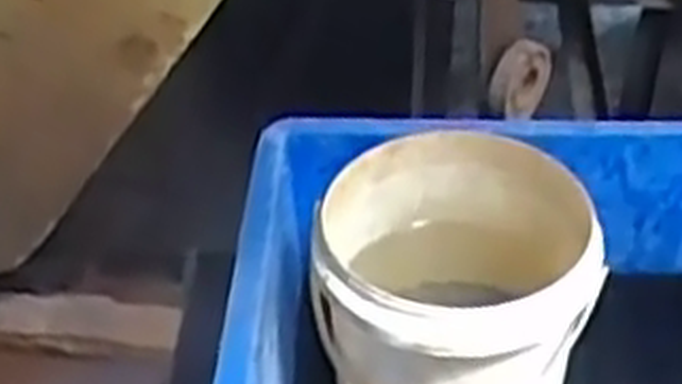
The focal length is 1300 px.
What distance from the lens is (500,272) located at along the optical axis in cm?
82.5

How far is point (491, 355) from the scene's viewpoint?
683mm

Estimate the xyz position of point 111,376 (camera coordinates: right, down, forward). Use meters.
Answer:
(-0.294, 0.239, 1.741)

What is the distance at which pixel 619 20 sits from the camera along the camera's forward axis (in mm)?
2114

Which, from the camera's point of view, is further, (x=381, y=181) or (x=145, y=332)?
(x=145, y=332)

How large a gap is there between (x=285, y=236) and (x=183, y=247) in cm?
93.0

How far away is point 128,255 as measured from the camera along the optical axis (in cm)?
171.7

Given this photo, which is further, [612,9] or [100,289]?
[612,9]

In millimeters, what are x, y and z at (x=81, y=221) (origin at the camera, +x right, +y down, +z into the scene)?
(-312, 35, 1630)

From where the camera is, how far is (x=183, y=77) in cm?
140.0

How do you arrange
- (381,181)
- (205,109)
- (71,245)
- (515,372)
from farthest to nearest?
1. (71,245)
2. (205,109)
3. (381,181)
4. (515,372)

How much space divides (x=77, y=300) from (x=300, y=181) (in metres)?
0.958

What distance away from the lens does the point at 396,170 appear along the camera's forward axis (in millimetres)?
790

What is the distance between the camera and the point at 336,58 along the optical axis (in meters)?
1.501

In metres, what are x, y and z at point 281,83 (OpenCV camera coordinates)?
(-0.066, -0.122, 1.478)

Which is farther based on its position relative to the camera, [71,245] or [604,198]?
[71,245]

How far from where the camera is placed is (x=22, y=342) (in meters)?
1.736

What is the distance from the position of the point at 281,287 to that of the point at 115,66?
2.095ft

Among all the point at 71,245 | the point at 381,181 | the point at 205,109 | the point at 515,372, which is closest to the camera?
the point at 515,372

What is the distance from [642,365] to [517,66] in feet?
1.845

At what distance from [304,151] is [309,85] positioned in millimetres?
670

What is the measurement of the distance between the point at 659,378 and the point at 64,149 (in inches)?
32.45

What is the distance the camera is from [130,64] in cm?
135.3
